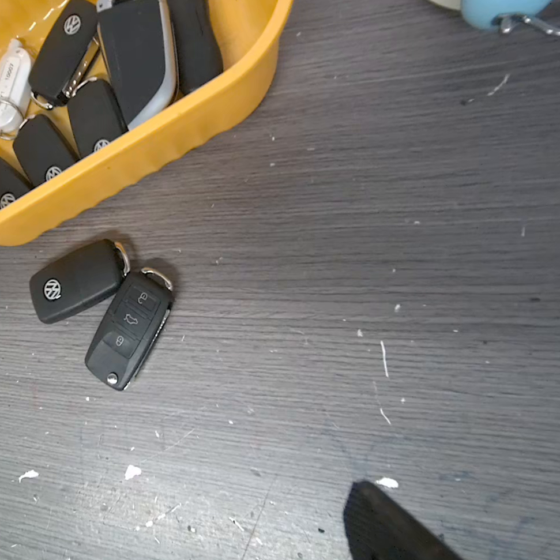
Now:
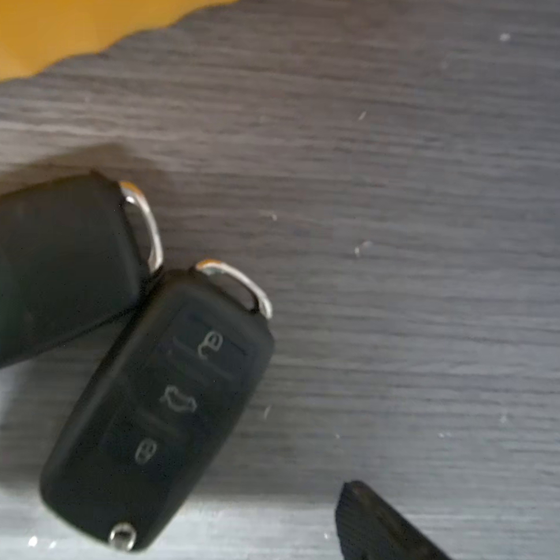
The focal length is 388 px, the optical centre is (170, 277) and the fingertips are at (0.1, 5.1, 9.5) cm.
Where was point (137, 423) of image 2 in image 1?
[116, 329]
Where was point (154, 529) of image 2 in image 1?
[125, 376]
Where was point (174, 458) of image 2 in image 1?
[130, 344]
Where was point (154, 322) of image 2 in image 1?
[122, 290]
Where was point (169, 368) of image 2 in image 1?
[126, 307]
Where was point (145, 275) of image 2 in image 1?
[122, 275]
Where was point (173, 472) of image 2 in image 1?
[130, 350]
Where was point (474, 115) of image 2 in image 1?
[264, 197]
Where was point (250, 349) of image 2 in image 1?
[158, 300]
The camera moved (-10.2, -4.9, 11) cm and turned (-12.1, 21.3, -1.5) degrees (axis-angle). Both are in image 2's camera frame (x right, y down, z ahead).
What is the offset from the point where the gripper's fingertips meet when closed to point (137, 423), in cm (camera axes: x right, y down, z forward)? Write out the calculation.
In image 1: (116, 329)
Lens distortion: small
Corrected for the turn = (116, 329) rotated by (12.1, -21.3, 1.5) degrees = (-47, 243)
Parallax in x = -47 − 137 = -184 px
Pixels from centre = -47 − 170 = -217 px
Depth = (focal length × move right − pixels from centre × move ahead) / parallax = (388 × (-10.2) − (-217) × 11) / (-184) = (-3957.6 − (-2387)) / (-184) = -1570.6 / (-184) = 8.5 cm
Right of the camera ≈ -0.7 cm
Down from the camera ≈ 3.0 cm
From the fingertips = (right, down, depth) − fingertips = (-0.7, 3.0, 8.5) − (0.1, 5.1, 9.5) = (-0.8, -2.1, -1.0) cm
Between the fingers? no
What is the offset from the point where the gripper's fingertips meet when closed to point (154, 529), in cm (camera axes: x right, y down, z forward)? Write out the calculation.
In image 1: (125, 376)
Lens distortion: small
Corrected for the turn = (125, 376) rotated by (12.1, -21.3, 1.5) degrees = (-34, 294)
Parallax in y = 294 − 529 = -235 px
Pixels from centre = 294 − 277 = 17 px
Depth = (focal length × move down − pixels from centre × move ahead) / parallax = (388 × (-4.9) − 17 × 11) / (-235) = (-1901.2 − 187) / (-235) = -2088.2 / (-235) = 8.9 cm
Right of the camera ≈ -0.4 cm
Down from the camera ≈ 5.4 cm
From the fingertips = (right, down, depth) − fingertips = (-0.4, 5.4, 8.9) − (0.1, 5.1, 9.5) = (-0.5, 0.3, -0.6) cm
Between the fingers? yes
